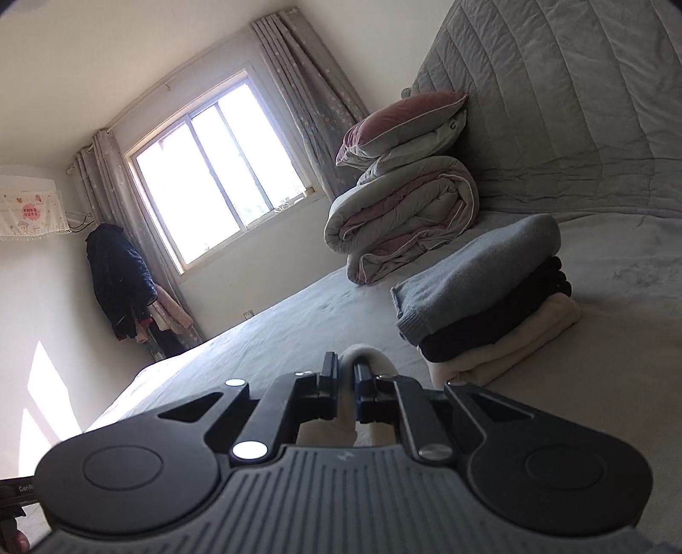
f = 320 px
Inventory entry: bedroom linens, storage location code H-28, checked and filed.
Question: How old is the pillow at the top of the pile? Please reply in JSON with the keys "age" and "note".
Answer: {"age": null, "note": "The age of the pillow cannot be determined from the photo."}

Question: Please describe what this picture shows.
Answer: The picture shows a bedroom seen at a tilt from behind a black gripper, with folded clothes and stacked bedding on a bed, a bright window with curtains, and garments hanging by the wall.

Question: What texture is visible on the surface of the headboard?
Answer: Quilted, with stitched lines

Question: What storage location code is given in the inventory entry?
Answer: H-28

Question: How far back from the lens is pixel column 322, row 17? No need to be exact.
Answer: 179 cm

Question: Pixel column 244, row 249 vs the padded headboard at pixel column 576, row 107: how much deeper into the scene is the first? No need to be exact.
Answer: 211 cm

